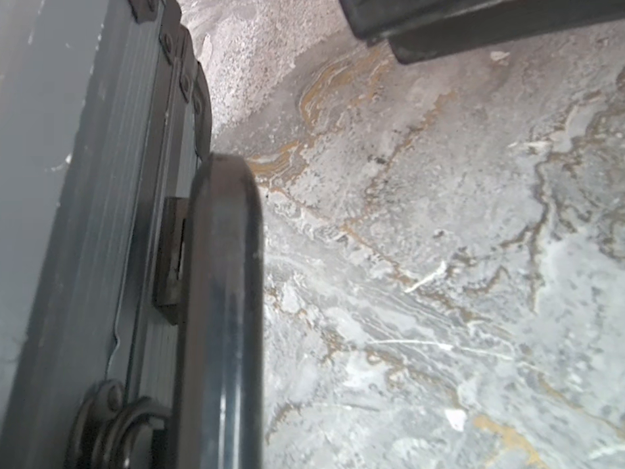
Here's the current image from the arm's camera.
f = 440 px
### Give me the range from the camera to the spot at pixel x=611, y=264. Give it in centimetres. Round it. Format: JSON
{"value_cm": 17}

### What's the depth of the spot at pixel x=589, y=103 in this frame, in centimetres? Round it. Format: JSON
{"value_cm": 20}

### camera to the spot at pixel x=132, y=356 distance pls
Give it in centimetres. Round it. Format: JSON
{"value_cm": 10}

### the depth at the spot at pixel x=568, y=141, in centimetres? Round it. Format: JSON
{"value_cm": 19}

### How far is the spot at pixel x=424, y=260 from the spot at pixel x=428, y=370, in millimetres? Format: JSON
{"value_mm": 37}

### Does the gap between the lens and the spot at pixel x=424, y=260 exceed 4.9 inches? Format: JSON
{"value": true}

